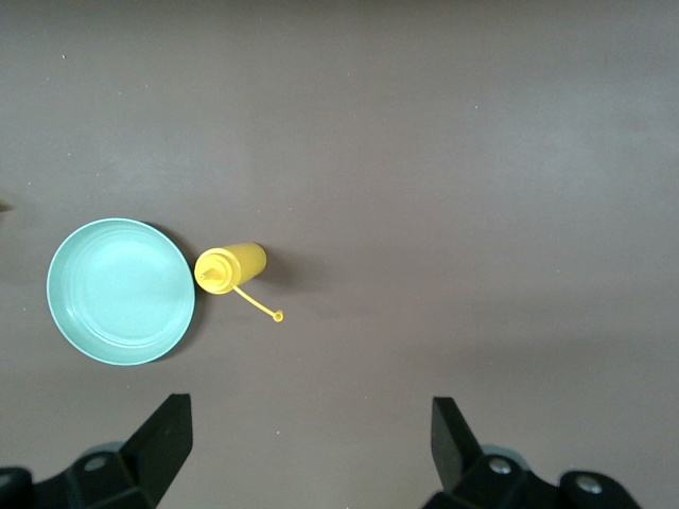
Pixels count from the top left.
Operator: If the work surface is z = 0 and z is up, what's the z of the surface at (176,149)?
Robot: 0.0 centimetres.
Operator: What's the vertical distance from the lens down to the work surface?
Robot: 55.2 centimetres.
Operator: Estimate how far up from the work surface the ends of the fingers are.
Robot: 39.5 centimetres.
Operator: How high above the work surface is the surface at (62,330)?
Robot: 2.7 centimetres.
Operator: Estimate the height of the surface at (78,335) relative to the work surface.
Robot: 1.8 centimetres.
